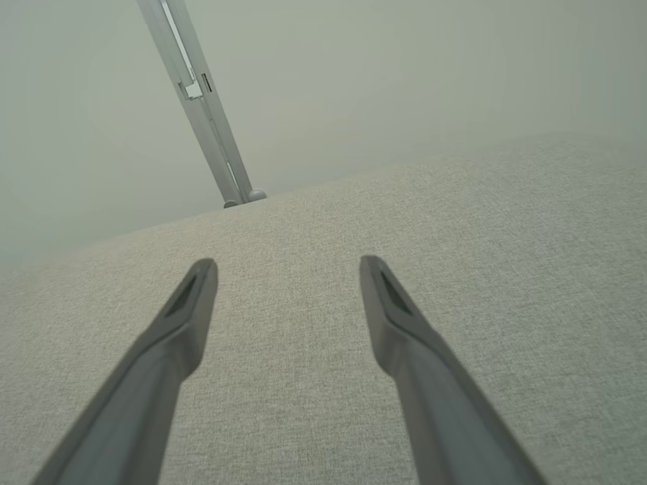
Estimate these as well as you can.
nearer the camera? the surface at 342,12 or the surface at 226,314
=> surface at 226,314
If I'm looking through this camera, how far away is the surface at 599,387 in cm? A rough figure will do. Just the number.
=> 20
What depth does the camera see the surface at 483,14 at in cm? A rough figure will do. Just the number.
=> 67
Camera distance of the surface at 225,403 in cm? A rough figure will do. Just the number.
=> 22
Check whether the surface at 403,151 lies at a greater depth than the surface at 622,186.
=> yes
